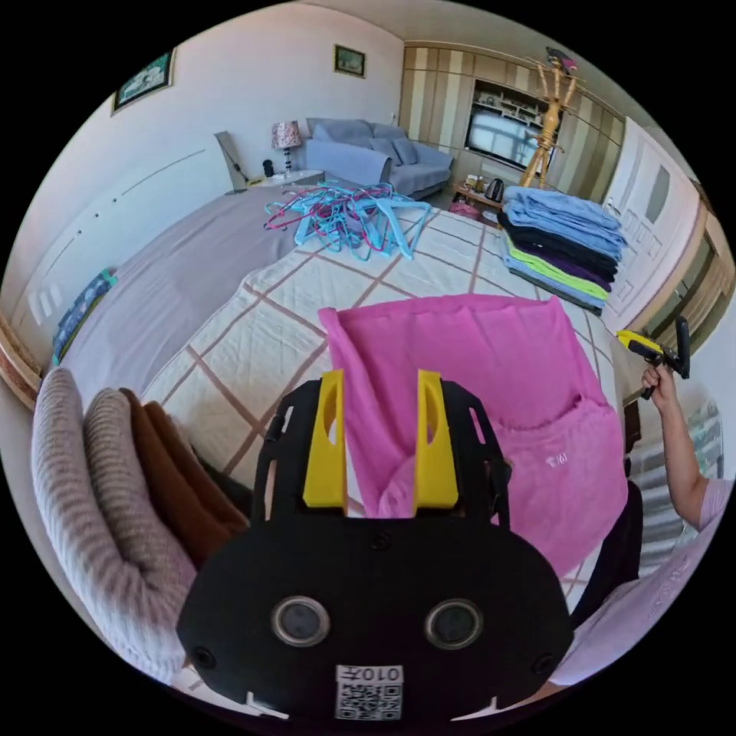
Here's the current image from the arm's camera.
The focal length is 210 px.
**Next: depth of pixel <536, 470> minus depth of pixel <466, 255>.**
-29.5 cm

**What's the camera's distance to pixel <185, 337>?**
36.6 cm

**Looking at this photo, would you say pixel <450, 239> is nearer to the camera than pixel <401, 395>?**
no

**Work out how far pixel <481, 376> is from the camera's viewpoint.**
34.0 cm

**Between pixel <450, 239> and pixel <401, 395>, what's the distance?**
58.4 cm

